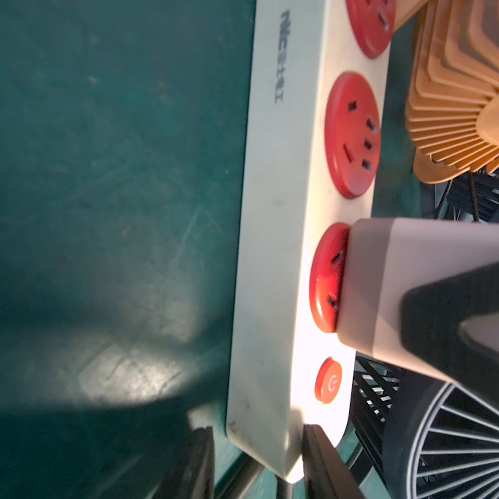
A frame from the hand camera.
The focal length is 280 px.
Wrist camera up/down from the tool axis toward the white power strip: Up.
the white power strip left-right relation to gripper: Right.
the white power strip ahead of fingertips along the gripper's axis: 27 millimeters.
